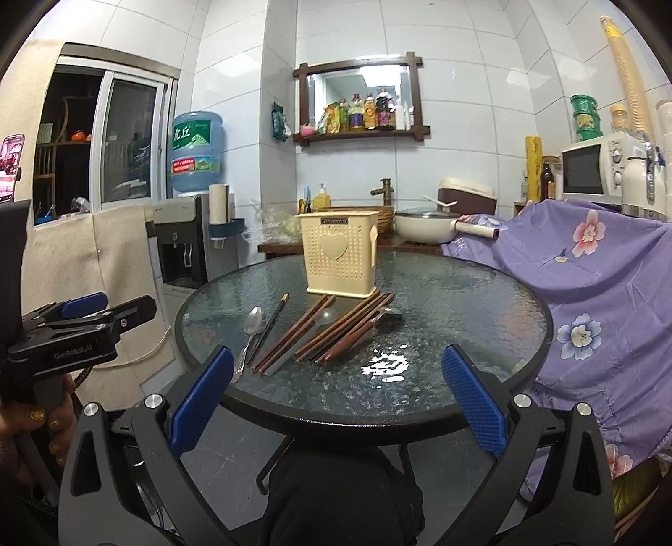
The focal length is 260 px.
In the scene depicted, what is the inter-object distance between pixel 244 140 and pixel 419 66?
109.9cm

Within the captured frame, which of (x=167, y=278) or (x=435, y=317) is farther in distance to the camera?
(x=167, y=278)

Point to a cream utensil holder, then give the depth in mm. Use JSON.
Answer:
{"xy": [339, 259], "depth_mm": 483}

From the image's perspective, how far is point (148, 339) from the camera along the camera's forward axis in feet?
3.332

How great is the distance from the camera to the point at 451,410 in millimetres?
193

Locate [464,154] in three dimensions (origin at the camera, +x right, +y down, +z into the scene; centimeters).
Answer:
(71.5, -64.9, 120.2)

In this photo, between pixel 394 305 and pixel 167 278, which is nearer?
pixel 394 305

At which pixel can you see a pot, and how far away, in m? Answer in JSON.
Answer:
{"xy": [424, 224], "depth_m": 0.946}

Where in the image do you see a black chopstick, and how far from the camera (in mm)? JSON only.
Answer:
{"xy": [270, 324], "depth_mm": 386}

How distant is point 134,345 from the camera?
925 mm

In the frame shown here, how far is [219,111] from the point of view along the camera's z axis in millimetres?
1091

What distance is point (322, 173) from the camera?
1453 mm

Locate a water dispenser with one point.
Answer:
(181, 243)

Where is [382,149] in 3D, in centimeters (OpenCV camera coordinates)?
(26.4, -68.5, 132.4)

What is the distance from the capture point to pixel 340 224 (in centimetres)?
46.0

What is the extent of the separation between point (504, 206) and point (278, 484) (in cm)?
155.2

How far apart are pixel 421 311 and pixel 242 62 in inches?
57.51

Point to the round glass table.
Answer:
(462,302)

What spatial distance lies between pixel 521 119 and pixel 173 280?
6.970 feet

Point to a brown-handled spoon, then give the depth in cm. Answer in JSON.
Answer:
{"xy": [357, 334], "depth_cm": 34.9}

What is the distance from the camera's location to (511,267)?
0.709m

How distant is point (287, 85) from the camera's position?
1235 mm
